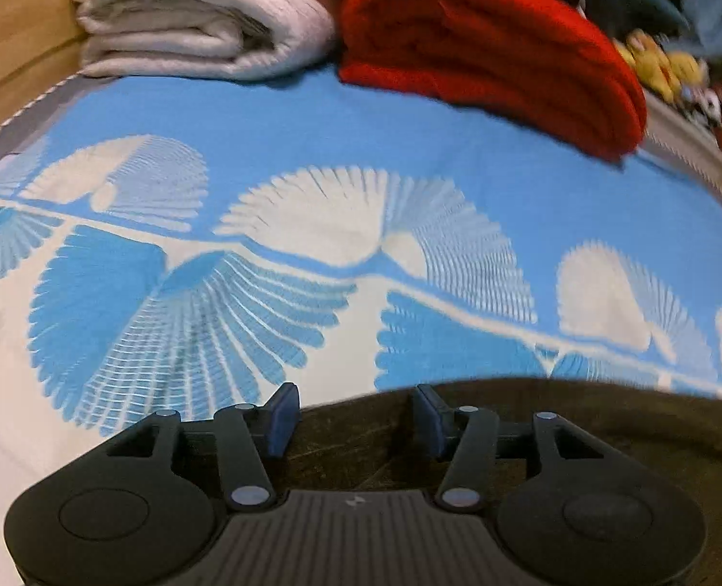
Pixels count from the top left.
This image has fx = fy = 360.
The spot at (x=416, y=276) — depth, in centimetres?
27.4 cm

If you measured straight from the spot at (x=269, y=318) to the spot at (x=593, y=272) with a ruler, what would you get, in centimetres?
32.4 cm

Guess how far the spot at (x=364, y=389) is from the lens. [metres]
0.211 m

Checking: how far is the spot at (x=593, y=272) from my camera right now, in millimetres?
324 mm

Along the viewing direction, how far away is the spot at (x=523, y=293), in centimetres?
28.5 cm

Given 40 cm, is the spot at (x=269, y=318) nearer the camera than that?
yes

